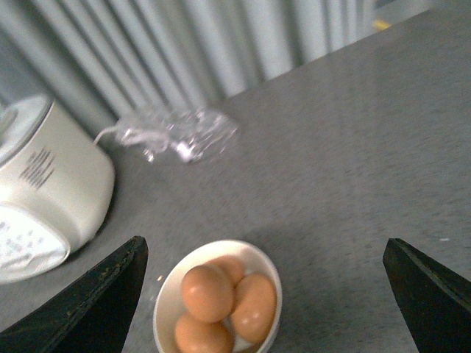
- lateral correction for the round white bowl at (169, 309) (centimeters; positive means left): 7
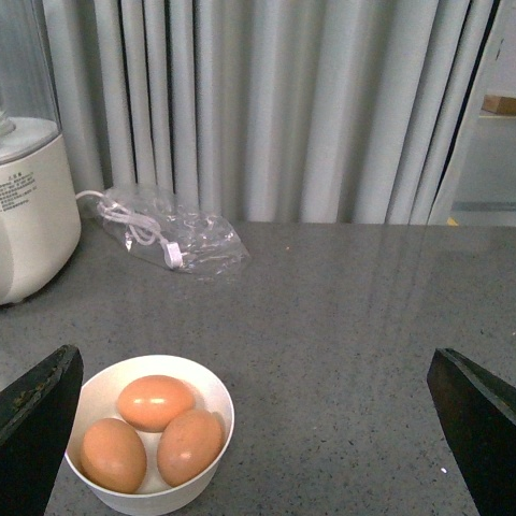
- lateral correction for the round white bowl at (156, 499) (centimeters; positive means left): 4
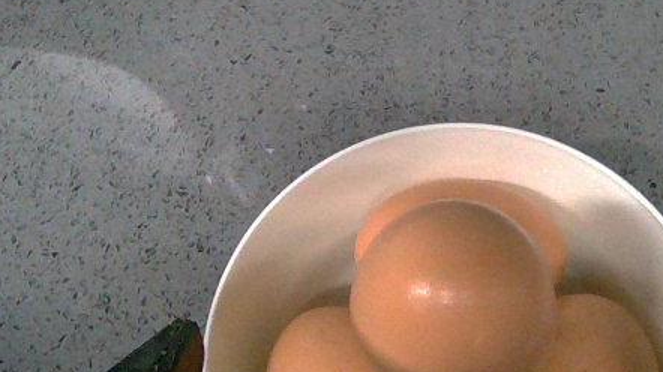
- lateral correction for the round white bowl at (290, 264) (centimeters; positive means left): 3
